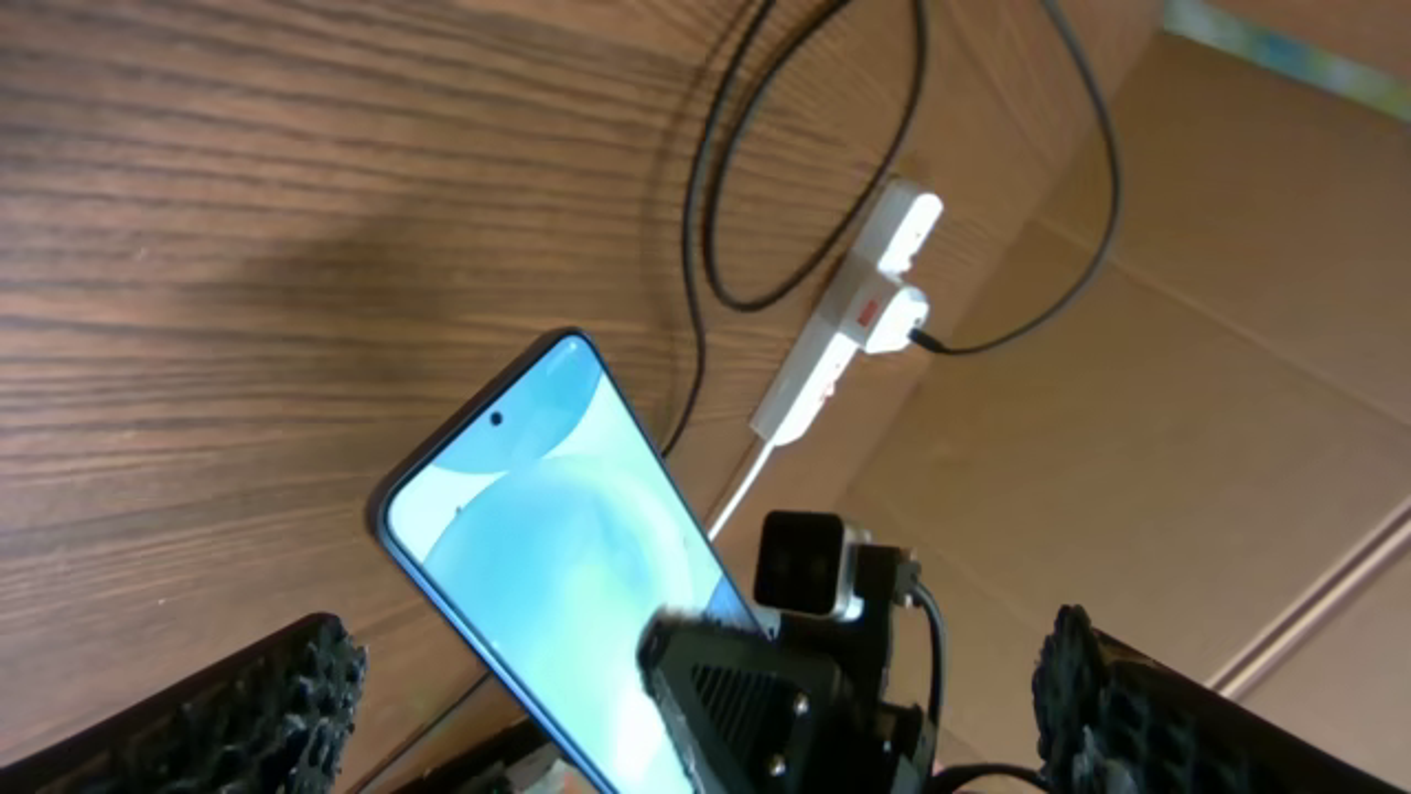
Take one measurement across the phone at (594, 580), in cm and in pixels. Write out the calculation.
Physical size ≈ 7.2 cm
Opposite edges: (493, 669), (684, 503)
Size in pixels = √((684 - 493)² + (669 - 503)²) = 253 px
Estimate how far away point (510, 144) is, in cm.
23.3
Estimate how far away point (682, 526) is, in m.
0.221
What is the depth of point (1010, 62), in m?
0.489
